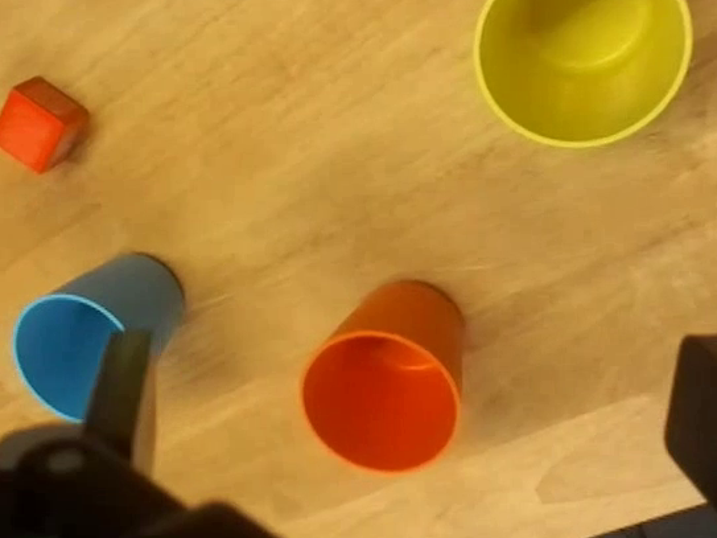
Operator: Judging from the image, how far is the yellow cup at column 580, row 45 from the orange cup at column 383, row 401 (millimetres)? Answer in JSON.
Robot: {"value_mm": 200}
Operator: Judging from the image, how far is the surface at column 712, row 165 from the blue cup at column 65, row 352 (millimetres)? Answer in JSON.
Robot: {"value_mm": 342}
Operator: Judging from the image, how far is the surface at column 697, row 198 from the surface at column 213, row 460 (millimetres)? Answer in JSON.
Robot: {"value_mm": 318}
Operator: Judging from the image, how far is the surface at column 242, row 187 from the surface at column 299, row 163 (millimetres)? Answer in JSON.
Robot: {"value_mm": 36}
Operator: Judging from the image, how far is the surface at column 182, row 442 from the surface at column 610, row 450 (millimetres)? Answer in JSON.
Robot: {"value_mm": 252}
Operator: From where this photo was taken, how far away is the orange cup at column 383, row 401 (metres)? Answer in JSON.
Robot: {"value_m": 0.512}
